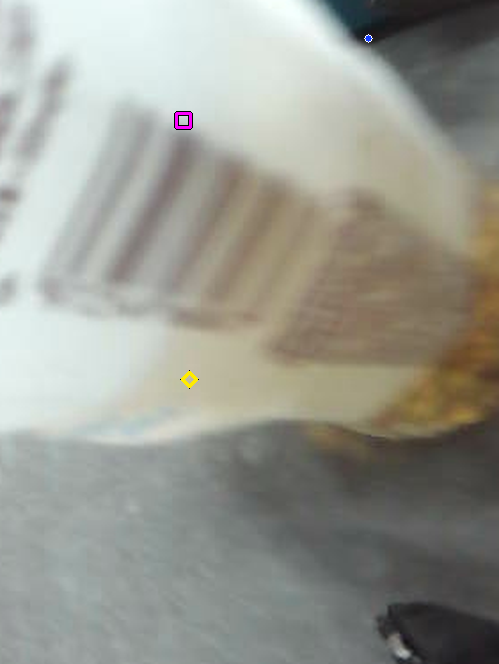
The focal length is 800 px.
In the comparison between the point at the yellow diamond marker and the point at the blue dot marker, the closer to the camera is the point at the yellow diamond marker.
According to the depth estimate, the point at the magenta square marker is 7.4 centimeters from the camera.
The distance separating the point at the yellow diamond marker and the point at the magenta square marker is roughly 3.1 centimeters.
